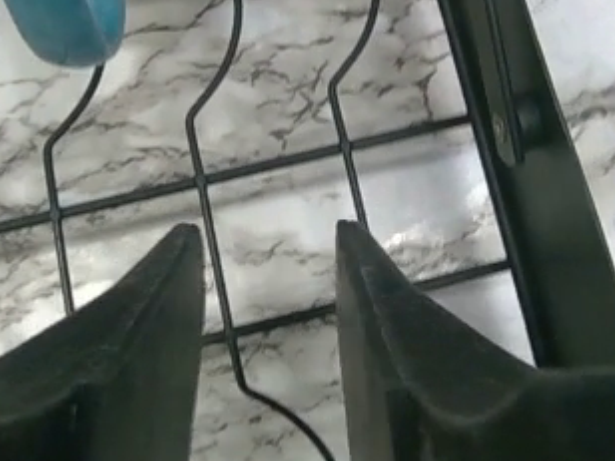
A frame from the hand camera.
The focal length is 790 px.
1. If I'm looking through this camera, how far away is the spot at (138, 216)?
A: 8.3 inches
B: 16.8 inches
A
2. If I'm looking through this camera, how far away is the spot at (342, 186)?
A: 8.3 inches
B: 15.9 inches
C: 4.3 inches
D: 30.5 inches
A
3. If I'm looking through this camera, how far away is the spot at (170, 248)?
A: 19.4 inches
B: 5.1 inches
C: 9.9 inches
B
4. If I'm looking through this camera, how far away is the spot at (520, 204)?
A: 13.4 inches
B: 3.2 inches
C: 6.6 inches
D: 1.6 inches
C
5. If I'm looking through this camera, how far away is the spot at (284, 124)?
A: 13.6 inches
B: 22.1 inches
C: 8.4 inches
C
